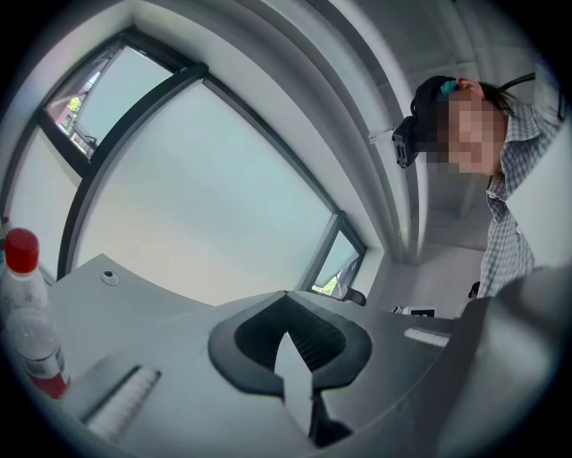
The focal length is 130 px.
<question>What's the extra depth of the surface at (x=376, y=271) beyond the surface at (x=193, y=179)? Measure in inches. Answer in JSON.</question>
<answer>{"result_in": 34.5}</answer>
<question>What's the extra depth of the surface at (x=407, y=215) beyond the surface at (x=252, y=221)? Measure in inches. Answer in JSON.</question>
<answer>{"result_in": 6.9}</answer>
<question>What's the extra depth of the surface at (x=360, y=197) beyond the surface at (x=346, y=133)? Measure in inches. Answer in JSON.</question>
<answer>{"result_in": 8.4}</answer>
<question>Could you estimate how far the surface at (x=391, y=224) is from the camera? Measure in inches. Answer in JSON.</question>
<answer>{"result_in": 54.3}</answer>
